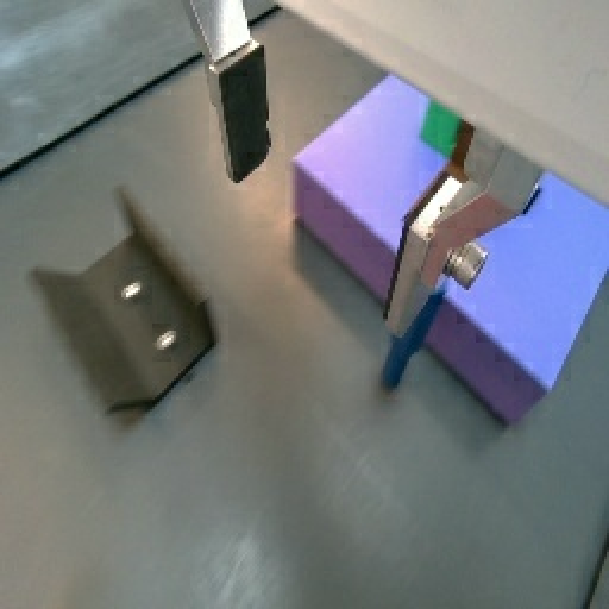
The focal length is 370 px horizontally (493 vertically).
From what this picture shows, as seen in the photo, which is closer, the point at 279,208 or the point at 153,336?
the point at 153,336

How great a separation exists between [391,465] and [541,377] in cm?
10.7

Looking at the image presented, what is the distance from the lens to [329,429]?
0.275 meters

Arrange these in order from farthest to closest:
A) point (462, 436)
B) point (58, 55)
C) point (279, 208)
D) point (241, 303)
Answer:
point (58, 55) → point (279, 208) → point (241, 303) → point (462, 436)

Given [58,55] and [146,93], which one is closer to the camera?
[58,55]

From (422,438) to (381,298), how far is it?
9.3 centimetres

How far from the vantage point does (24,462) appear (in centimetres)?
25.9

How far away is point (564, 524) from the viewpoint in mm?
251

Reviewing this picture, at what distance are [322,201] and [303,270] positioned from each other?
0.050m

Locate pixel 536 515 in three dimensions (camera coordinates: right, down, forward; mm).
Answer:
(164, 109, 253)

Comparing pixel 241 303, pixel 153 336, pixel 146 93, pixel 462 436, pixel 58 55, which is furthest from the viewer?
pixel 146 93

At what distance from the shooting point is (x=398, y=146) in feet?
1.077

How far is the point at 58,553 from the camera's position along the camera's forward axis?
0.237 meters

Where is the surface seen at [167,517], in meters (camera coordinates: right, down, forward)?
(-0.087, 0.107, 0.247)

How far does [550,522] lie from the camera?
25.1 cm

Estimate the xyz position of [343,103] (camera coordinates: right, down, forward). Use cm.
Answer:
(5.5, -18.0, 44.2)

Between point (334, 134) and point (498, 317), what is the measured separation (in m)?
0.179

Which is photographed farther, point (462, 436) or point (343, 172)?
point (343, 172)

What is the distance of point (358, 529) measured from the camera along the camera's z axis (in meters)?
0.247

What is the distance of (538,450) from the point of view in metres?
0.272

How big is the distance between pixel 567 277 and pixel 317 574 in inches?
9.38

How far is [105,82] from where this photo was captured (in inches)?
16.51

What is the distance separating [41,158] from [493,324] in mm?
448
